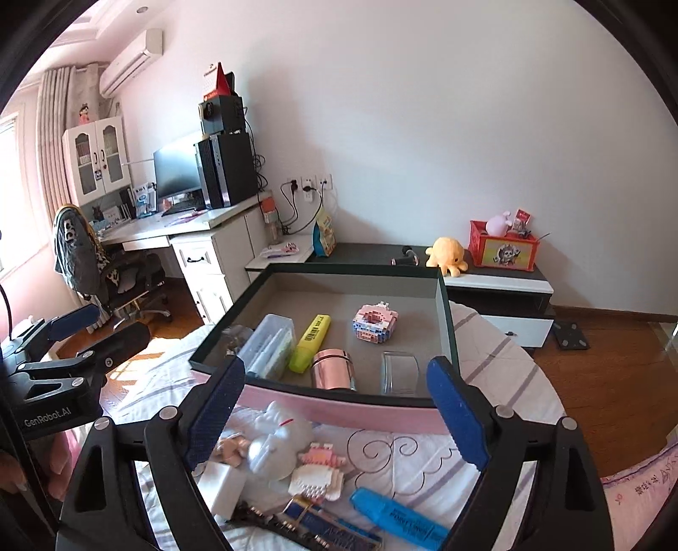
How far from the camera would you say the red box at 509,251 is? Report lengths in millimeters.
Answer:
Seen from the camera, the red box at 509,251 lies at a depth of 1001 mm.
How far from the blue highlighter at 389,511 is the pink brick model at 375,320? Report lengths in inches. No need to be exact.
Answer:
The straight-line distance between the pink brick model at 375,320 and the blue highlighter at 389,511 is 9 in.
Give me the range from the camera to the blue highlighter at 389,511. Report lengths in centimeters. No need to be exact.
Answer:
The blue highlighter at 389,511 has a depth from the camera of 14 cm.
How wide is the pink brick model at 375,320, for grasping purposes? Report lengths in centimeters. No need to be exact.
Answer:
A gripper closing on the pink brick model at 375,320 needs an opening of about 5 cm.
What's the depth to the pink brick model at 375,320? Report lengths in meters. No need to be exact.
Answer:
The camera sees the pink brick model at 375,320 at a depth of 0.34 m.
